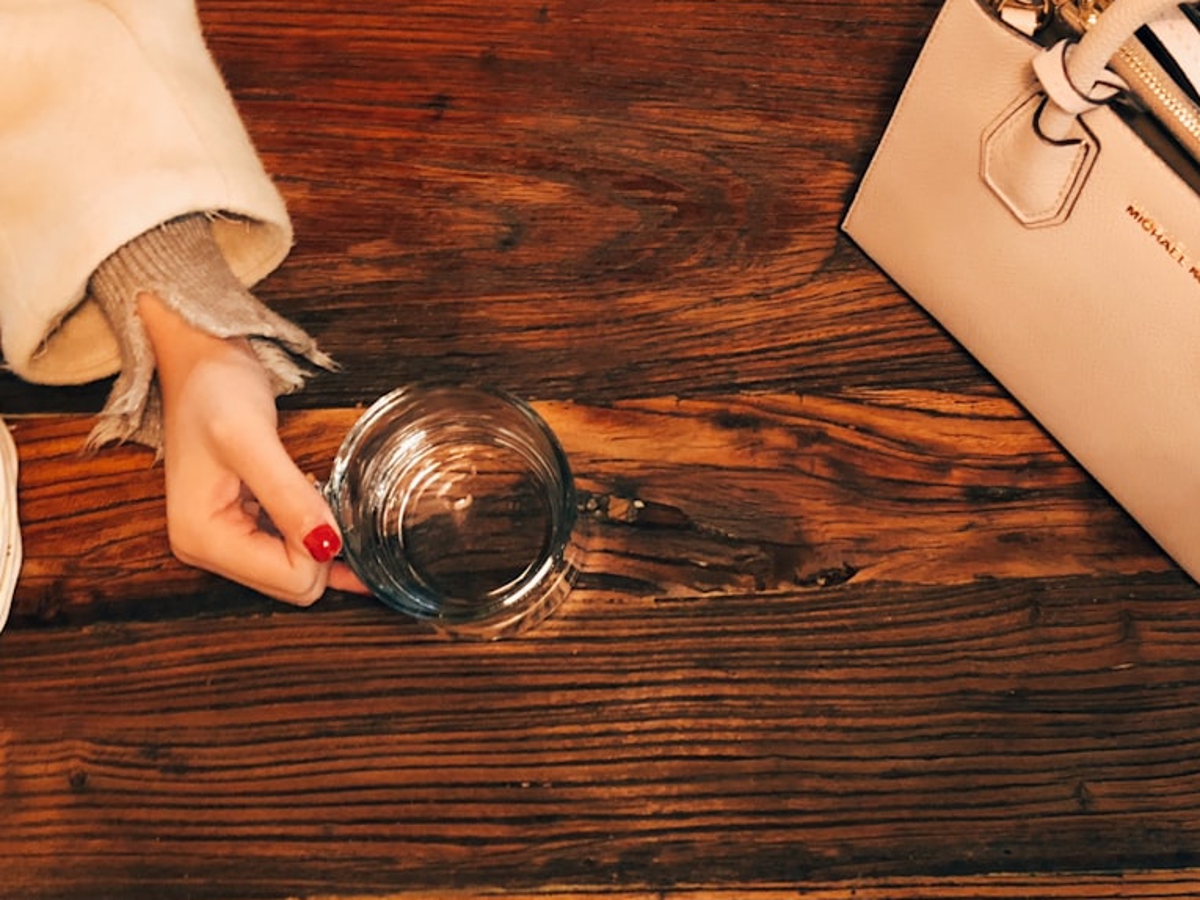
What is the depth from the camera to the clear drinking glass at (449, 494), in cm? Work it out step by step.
Edges: (322, 493), (575, 493)
Real span across the view ≈ 13.4 cm
Span in pixels = 575 - 322 = 253 px
Focal length ≈ 1230 px
Distance = focal length * real span / span in pixels = 1230 * 13.4 / 253 = 65.1 cm
